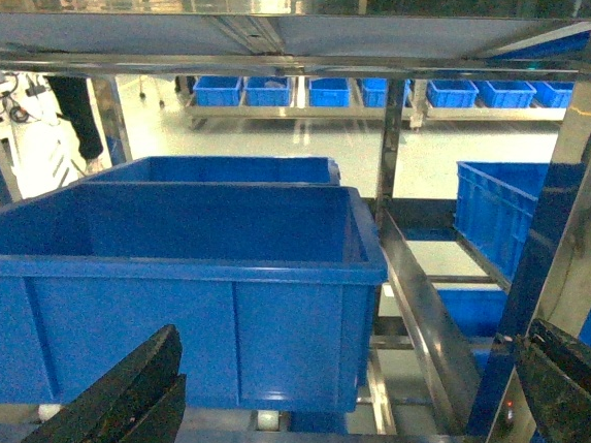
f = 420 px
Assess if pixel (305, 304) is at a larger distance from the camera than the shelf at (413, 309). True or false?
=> False.
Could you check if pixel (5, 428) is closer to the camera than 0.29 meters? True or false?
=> False.
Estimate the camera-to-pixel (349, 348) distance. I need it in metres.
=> 0.390 meters.
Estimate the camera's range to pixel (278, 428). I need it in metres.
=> 0.424 meters.
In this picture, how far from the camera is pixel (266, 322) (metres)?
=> 0.383 meters.
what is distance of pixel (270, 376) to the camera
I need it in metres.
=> 0.407 meters.
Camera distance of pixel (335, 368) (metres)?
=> 0.396 meters.
